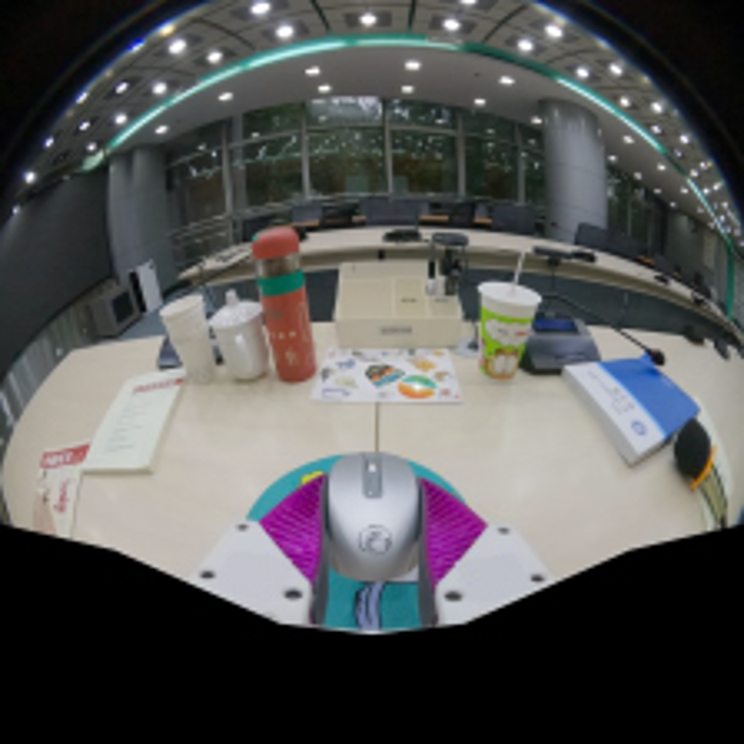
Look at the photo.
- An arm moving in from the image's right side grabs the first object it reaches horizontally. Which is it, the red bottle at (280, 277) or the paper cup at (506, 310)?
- the paper cup
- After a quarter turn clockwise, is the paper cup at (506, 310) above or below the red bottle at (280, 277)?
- below
